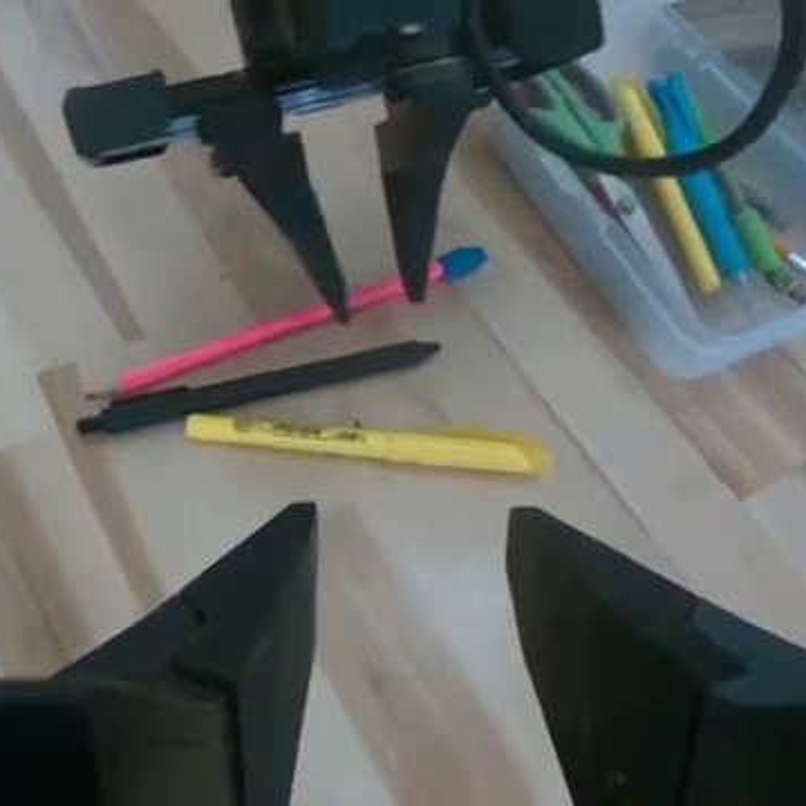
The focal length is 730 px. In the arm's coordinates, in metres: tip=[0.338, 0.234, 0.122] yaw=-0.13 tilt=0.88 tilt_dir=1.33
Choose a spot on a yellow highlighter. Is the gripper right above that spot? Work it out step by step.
Yellow highlighter: pixel (368, 448)
Spot straight below the gripper: (323, 683)
Gap right in the image ≈ 0.015 m
Gap up in the image ≈ 0.083 m
Image right, in the arm's axes = (cos(yaw), sin(yaw)) = (cos(-0.13), sin(-0.13)) = (0.992, -0.130)
Image up, in the arm's axes = (-sin(yaw), cos(yaw)) = (0.130, 0.992)
Move = gap right · image right + gap up · image up = 0.015 · (0.992, -0.130) + 0.083 · (0.130, 0.992) = (0.026, 0.080) m
New position = tip + move = (0.338, 0.234) + (0.026, 0.080) = (0.364, 0.314) m
Distance to move = √(0.026² + 0.080²) = 0.084 m
Lined up (within 0.02 m)? 0.084 ≥ 0.02, so no
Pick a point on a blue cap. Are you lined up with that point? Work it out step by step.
Blue cap: pixel (464, 263)
Spot straight below the gripper: (323, 683)
Gap right in the image ≈ 0.060 m
Gap up in the image ≈ 0.179 m
Image right, in the arm's axes = (cos(yaw), sin(yaw)) = (cos(-0.13), sin(-0.13)) = (0.992, -0.130)
Image up, in the arm's axes = (-sin(yaw), cos(yaw)) = (0.130, 0.992)
Move = gap right · image right + gap up · image up = 0.060 · (0.992, -0.130) + 0.179 · (0.130, 0.992) = (0.083, 0.170) m
New position = tip + move = (0.338, 0.234) + (0.083, 0.170) = (0.421, 0.404) m
Distance to move = √(0.083² + 0.170²) = 0.189 m
Lined up (within 0.02 m)? 0.189 ≥ 0.02, so no
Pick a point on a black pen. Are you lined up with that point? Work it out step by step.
Black pen: pixel (260, 386)
Spot straight below the gripper: (323, 683)
Gap right in the image ≈ -0.026 m
Gap up in the image ≈ 0.108 m
Image right, in the arm's axes = (cos(yaw), sin(yaw)) = (cos(-0.13), sin(-0.13)) = (0.992, -0.130)
Image up, in the arm's axes = (-sin(yaw), cos(yaw)) = (0.130, 0.992)
Move = gap right · image right + gap up · image up = -0.026 · (0.992, -0.130) + 0.108 · (0.130, 0.992) = (-0.012, 0.111) m
New position = tip + move = (0.338, 0.234) + (-0.012, 0.111) = (0.326, 0.345) m
Distance to move = √((-0.012)² + 0.111²) = 0.112 m
Lined up (within 0.02 m)? 0.112 ≥ 0.02, so no
